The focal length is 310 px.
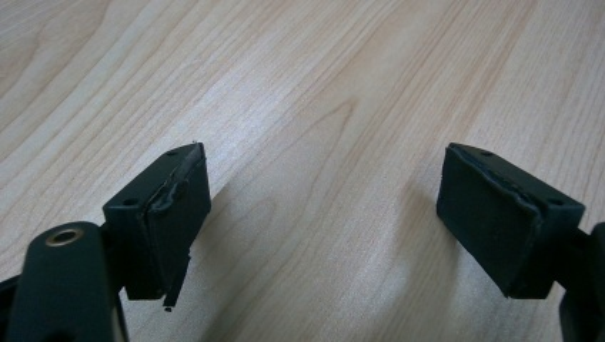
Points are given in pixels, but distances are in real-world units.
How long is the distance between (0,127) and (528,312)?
0.617 ft

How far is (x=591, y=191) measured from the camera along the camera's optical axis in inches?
4.12

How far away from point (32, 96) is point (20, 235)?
0.06 m

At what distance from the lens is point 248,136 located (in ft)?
0.37

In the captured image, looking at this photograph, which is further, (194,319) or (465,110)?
(465,110)

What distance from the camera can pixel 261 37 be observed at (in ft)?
0.44

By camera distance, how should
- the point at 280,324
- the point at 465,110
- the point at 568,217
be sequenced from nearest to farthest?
the point at 568,217 → the point at 280,324 → the point at 465,110

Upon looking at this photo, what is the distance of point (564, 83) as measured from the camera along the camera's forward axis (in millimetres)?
124

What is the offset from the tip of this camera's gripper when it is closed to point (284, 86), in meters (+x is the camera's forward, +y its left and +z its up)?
(0.011, 0.017, 0.036)

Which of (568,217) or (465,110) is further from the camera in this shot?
(465,110)

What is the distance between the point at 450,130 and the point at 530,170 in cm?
3.0

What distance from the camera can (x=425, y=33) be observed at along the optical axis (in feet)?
0.44

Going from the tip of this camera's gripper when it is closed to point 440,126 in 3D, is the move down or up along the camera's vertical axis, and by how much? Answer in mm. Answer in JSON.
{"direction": "up", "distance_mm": 19}

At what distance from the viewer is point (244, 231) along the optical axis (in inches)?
3.88

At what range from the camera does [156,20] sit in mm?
138

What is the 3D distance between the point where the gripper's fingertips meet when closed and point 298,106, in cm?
3.0

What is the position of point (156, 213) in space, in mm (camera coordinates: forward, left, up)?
(62, 29, -8)

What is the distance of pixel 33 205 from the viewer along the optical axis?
102 mm

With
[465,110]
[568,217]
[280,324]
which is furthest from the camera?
[465,110]

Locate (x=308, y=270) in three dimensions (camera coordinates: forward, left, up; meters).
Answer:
(0.094, -0.002, -0.030)

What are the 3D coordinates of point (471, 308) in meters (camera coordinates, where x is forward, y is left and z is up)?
(0.089, -0.049, -0.040)

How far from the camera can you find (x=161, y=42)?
5.22 inches

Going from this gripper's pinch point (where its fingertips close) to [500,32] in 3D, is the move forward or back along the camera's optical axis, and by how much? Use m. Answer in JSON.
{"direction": "forward", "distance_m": 0.023}

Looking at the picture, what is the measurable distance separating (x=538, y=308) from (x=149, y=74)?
0.515ft

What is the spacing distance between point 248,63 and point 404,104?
0.07 m

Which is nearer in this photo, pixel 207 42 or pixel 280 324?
pixel 280 324

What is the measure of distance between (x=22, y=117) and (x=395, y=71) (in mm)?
146
